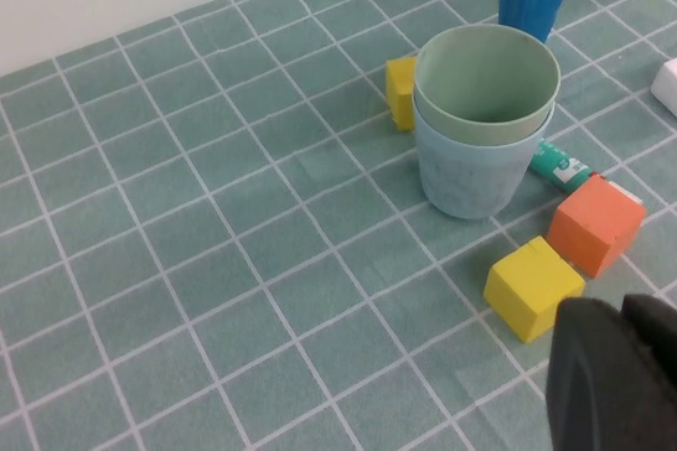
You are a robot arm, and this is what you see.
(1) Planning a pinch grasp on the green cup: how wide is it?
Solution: About 7.8 cm.
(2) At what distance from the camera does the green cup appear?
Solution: About 45.1 cm.
